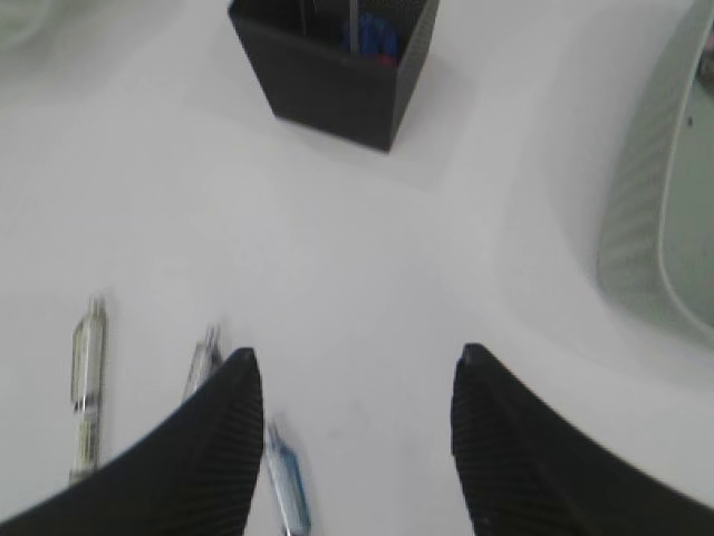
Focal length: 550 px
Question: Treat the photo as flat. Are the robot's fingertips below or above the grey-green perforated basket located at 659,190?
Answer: In the photo, the robot's fingertips are below the grey-green perforated basket located at 659,190.

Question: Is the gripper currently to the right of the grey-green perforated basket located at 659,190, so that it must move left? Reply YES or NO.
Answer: NO

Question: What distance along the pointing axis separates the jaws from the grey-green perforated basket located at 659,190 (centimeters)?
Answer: Roughly 10.4 centimeters ahead of the tips.

